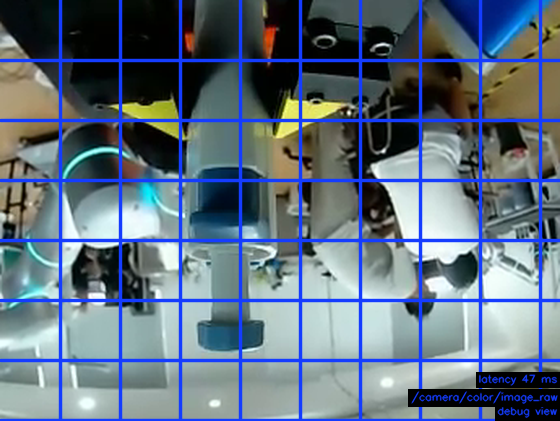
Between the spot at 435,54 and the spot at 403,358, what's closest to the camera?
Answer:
spot at 435,54
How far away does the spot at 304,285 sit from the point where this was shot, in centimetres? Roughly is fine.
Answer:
526
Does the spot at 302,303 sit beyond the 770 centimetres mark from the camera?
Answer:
No
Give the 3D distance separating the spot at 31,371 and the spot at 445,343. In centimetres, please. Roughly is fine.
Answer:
742
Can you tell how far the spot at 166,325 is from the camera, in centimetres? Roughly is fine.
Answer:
494
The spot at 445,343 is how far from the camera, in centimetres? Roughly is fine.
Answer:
533
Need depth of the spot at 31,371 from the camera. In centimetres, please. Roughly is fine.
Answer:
437
